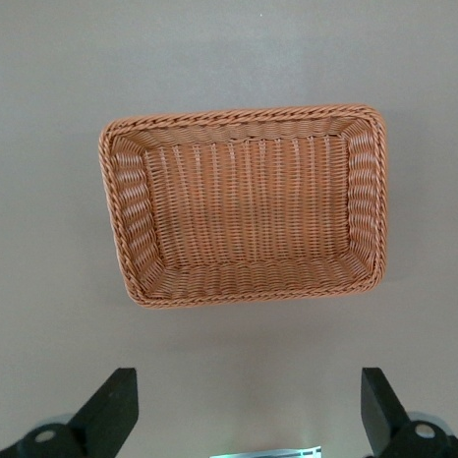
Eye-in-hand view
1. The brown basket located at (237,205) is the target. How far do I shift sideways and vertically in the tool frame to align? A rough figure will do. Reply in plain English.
Go 4cm left and 7cm up.
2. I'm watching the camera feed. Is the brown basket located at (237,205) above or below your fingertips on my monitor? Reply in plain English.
In the camera image, the brown basket located at (237,205) is above the fingertips.
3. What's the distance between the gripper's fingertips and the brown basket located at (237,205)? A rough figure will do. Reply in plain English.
Around 38cm to the brown basket located at (237,205).
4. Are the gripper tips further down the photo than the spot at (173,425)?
No.
